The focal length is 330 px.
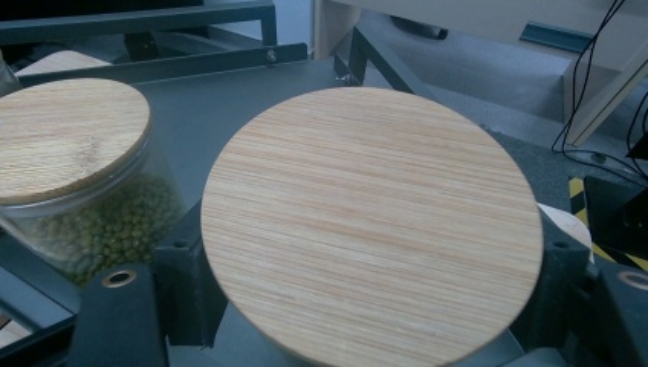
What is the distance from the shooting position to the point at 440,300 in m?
0.060

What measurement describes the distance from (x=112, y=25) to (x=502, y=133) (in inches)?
58.36

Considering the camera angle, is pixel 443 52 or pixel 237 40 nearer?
pixel 237 40

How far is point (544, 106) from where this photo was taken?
1.539m

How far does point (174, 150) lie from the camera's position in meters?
0.230

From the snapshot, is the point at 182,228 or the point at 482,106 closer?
the point at 182,228

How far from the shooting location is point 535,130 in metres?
1.427

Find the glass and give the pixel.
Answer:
(84, 222)

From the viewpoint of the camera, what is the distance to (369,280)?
0.062 m

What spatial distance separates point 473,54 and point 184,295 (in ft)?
6.702

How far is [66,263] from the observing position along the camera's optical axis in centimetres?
13.3

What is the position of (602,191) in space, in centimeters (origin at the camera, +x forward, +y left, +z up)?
(121.5, -102.9, -3.1)

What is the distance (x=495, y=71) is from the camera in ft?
5.590

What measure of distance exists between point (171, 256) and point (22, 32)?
0.260 metres

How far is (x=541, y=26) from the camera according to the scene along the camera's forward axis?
3.958 ft

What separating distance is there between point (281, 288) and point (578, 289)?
6.3cm

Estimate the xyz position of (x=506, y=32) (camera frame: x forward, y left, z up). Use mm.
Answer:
(1281, -710, 585)

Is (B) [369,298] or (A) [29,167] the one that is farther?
(A) [29,167]
